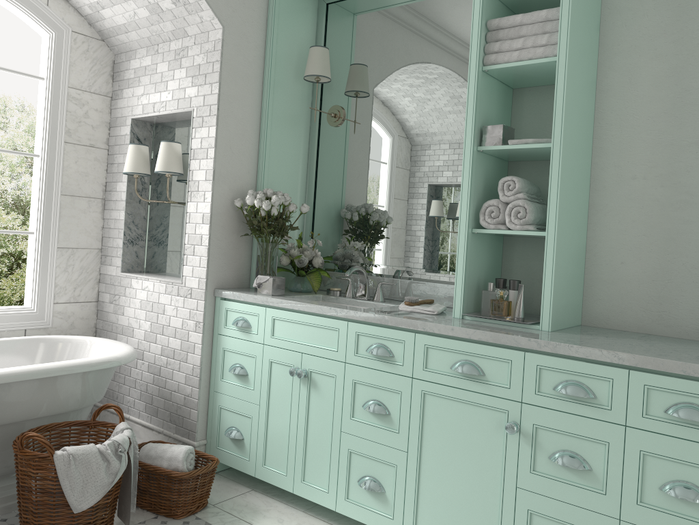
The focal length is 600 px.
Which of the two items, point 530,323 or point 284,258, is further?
point 284,258

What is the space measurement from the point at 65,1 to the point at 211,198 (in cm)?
182

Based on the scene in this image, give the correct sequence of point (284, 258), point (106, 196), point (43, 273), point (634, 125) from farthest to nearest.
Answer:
point (106, 196) > point (43, 273) > point (284, 258) > point (634, 125)

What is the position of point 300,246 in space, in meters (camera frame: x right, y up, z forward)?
(-0.32, -0.06, 3.90)

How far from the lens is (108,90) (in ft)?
14.5

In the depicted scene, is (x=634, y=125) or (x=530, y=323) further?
(x=634, y=125)

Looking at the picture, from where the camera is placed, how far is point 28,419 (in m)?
3.09

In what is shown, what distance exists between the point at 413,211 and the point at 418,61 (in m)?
0.93

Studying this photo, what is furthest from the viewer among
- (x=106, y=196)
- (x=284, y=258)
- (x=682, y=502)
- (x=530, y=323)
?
(x=106, y=196)

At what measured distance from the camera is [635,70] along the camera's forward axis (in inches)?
117

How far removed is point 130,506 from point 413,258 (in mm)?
2019

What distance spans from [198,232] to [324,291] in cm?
92

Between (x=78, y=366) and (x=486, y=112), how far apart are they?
2515 millimetres

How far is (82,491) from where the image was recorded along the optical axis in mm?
2645

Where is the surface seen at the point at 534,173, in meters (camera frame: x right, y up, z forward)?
(1.00, 0.34, 3.27)

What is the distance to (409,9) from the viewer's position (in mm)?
3817

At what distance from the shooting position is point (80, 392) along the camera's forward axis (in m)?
3.29

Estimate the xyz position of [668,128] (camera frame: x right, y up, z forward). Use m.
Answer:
(1.52, 0.51, 2.88)

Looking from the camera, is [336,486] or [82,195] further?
[82,195]

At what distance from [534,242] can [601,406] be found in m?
1.12

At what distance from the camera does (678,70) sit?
2863 millimetres

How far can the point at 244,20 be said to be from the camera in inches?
151

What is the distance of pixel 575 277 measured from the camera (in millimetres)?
2974
